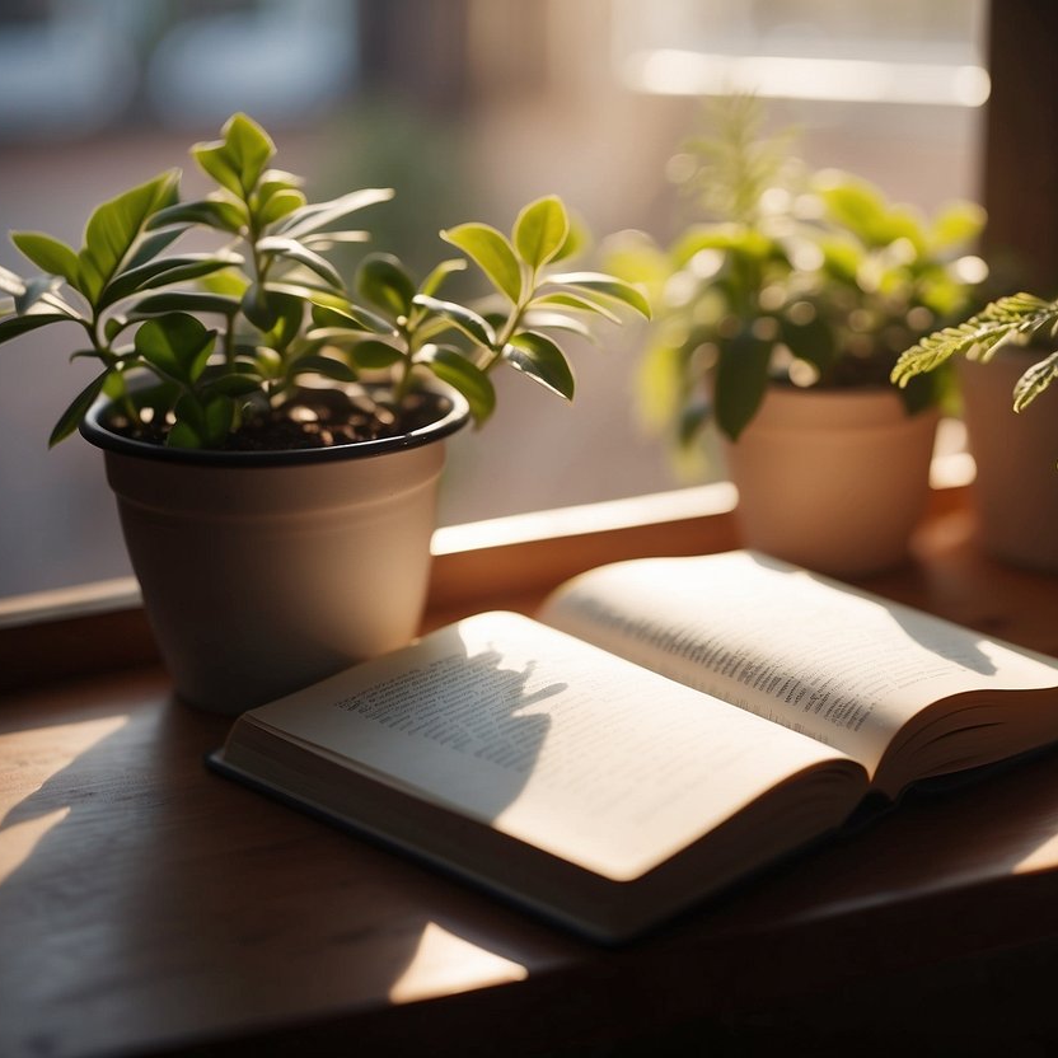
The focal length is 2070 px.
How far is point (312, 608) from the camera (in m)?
0.744
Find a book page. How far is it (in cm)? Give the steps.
Position in the image: (549, 741)
Endpoints: (248, 715), (860, 794)
Apparent size = √((860 − 248)² + (794 − 715)²) = 617 px
Real size ≈ 20.5 cm
Distance from the camera = focal length × real size / apparent size = 2070 × 20.5 / 617 = 68.8 cm
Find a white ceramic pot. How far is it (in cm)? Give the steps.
Position in the image: (276, 555)
Endpoints: (137, 579), (434, 527)
Apparent size = √((434 − 137)² + (579 − 527)²) = 302 px
Real size ≈ 10.7 cm
Distance from the camera = focal length × real size / apparent size = 2070 × 10.7 / 302 = 73.3 cm
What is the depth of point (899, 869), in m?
0.674
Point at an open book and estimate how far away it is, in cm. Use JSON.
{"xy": [654, 730], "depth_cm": 69.2}
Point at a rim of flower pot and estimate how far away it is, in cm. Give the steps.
Position in the image: (279, 455)
Endpoints: (87, 440), (469, 419)
Apparent size = √((469 − 87)² + (440 − 419)²) = 383 px
Real size ≈ 13.4 cm
Distance from the camera = focal length × real size / apparent size = 2070 × 13.4 / 383 = 72.4 cm
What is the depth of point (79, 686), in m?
0.806
